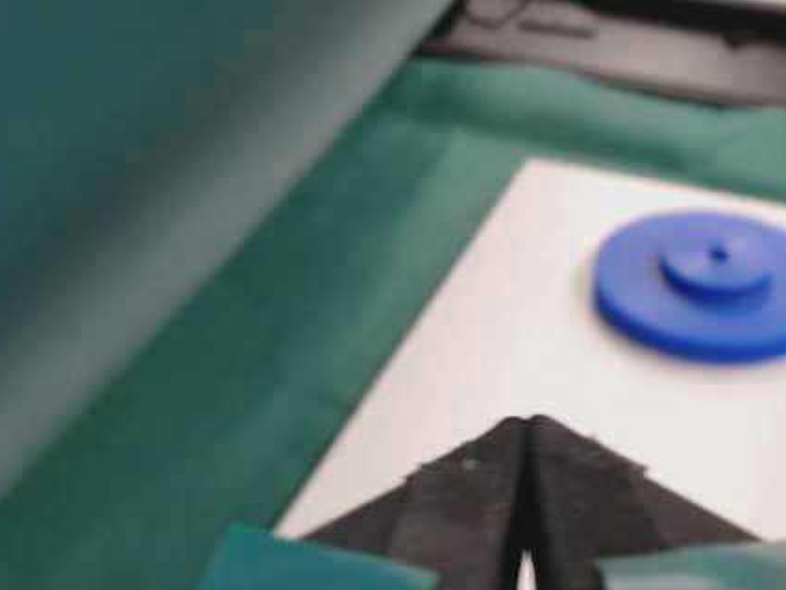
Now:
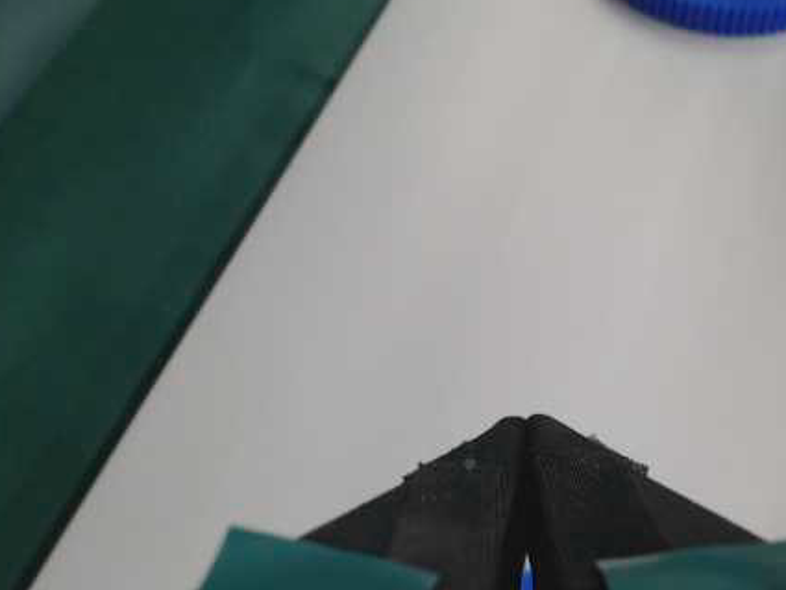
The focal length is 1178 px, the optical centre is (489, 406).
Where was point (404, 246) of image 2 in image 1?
hidden
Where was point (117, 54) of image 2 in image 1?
[163, 381]
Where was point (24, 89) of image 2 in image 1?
[78, 410]
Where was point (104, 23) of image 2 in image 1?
[153, 355]
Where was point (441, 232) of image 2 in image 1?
hidden
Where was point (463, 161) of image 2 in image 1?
hidden
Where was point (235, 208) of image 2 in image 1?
[263, 512]
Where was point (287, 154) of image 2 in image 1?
[312, 466]
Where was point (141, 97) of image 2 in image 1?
[182, 417]
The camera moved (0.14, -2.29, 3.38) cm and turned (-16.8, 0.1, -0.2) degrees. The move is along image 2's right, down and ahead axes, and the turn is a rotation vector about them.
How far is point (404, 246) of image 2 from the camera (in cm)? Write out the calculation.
Same point in image 1: hidden, so can't triangulate
Depth ≈ 41.2 cm
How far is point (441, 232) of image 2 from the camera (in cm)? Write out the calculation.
Same point in image 1: hidden, so can't triangulate
Depth ≈ 41.7 cm
